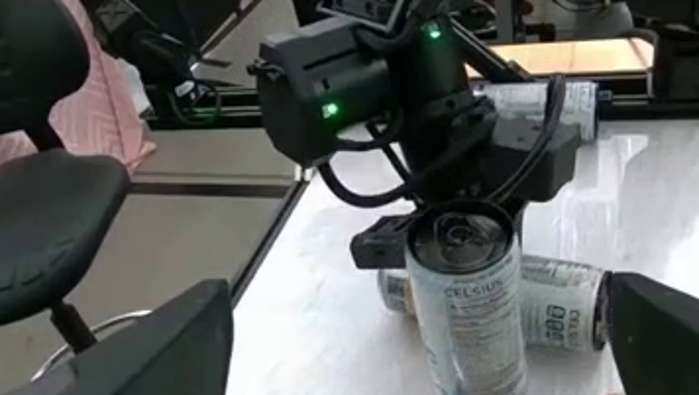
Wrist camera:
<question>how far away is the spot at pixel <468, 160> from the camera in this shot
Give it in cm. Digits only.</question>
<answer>37.5</answer>
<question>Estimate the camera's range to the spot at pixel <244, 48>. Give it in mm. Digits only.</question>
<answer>3151</answer>
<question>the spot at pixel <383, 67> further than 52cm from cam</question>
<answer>No</answer>
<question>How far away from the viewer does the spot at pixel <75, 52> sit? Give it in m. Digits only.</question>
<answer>1.118</answer>
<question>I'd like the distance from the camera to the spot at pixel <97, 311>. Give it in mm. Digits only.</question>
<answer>1850</answer>
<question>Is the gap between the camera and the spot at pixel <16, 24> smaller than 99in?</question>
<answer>Yes</answer>
